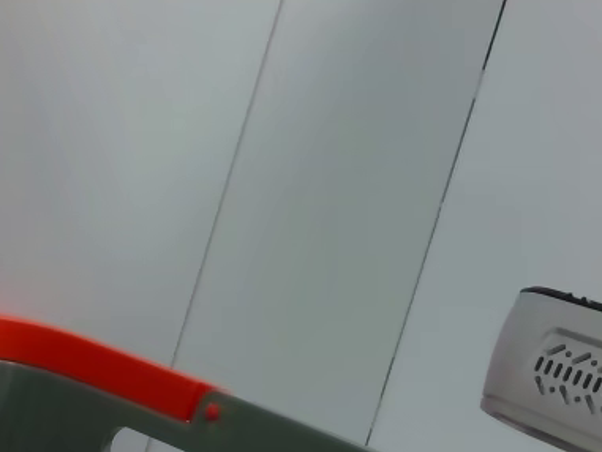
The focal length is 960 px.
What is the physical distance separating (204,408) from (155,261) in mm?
188

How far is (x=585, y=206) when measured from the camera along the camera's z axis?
0.958 metres

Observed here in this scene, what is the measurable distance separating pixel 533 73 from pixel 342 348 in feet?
1.100

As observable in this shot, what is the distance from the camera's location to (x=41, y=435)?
51.6cm

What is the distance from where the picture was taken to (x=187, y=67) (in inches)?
25.23

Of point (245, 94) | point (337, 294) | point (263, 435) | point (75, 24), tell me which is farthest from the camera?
point (337, 294)

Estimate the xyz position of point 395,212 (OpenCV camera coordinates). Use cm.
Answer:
(9.5, -1.3, 98.2)

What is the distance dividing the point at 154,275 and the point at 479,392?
1.430ft

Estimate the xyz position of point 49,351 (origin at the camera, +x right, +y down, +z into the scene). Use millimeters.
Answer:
(-139, 70, 524)

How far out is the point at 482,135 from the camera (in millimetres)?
1012

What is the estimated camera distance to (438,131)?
102.7cm

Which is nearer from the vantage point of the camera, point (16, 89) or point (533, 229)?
point (16, 89)

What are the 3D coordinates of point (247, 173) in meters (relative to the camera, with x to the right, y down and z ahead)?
(-0.041, -0.041, 0.737)

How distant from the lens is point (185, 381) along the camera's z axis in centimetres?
50.2

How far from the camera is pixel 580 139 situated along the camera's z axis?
38.23 inches

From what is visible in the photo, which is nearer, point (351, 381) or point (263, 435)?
point (263, 435)

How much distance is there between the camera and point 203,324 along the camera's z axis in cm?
73.2

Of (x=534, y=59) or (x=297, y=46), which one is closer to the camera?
(x=297, y=46)

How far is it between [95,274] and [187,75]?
14.7cm

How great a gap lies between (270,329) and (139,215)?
0.231 metres

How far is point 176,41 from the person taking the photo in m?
0.624

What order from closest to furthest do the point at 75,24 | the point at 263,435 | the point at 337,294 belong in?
the point at 263,435 < the point at 75,24 < the point at 337,294

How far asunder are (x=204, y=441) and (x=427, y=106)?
0.576 meters
